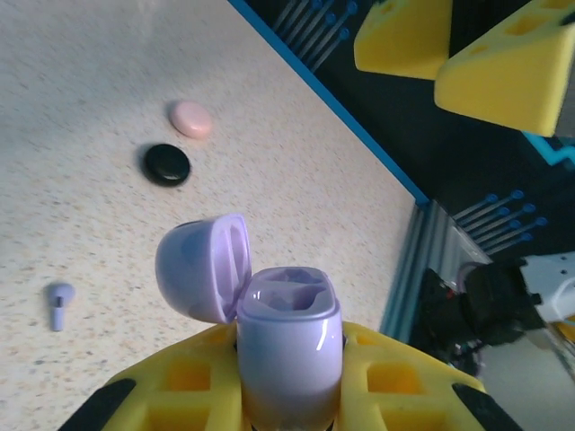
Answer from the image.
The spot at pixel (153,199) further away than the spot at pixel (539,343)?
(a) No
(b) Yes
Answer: (a)
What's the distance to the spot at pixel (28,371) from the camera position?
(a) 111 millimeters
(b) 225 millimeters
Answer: (b)
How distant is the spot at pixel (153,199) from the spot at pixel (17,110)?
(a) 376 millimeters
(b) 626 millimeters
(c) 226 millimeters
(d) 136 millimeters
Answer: (d)
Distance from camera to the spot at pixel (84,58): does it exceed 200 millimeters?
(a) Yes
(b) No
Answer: (a)
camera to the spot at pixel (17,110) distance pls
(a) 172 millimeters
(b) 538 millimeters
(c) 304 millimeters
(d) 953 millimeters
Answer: (c)
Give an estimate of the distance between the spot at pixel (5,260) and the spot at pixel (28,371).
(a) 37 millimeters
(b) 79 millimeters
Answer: (b)
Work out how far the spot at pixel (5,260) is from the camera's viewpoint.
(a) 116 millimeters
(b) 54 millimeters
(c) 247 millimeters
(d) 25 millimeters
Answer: (c)
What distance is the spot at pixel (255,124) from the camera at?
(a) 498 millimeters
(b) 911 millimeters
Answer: (a)
